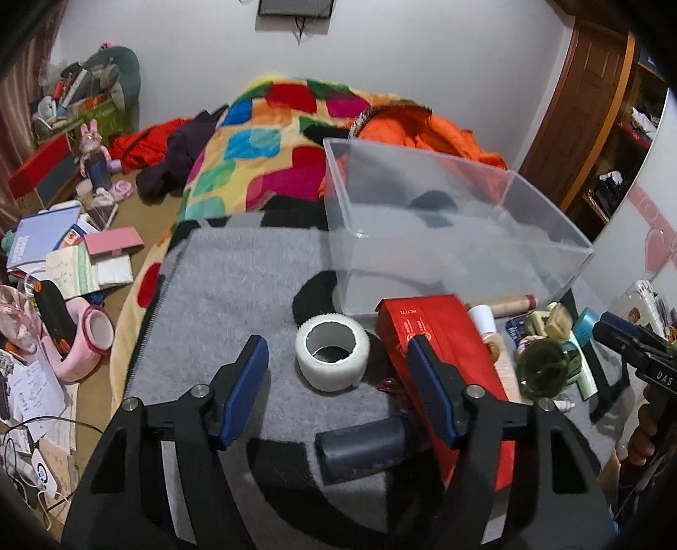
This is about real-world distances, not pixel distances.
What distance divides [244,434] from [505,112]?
2421mm

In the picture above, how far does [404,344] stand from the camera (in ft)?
0.430

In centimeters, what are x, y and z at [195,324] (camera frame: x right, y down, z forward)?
(-9.5, 3.3, 15.1)

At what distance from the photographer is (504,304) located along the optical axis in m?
0.183

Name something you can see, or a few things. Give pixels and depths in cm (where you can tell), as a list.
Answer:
- tape roll [332,359]
- bin [444,236]: 13.3 cm
- pouch [439,334]: 13.5 cm

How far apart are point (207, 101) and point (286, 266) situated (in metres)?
1.659

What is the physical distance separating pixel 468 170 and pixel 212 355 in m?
0.317

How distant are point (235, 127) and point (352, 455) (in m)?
0.683

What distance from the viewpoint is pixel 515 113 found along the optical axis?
148.7 centimetres

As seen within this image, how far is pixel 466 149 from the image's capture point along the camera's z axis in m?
0.426

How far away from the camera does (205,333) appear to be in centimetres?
14.8

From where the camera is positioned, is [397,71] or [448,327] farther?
[397,71]

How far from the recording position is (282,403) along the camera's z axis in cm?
12.5

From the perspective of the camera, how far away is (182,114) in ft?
3.968

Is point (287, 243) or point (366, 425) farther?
point (287, 243)

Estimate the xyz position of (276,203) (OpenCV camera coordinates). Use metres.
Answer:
(-0.092, -0.104, 0.368)

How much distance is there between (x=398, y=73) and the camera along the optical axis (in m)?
1.278

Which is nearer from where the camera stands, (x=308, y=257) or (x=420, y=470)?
(x=420, y=470)
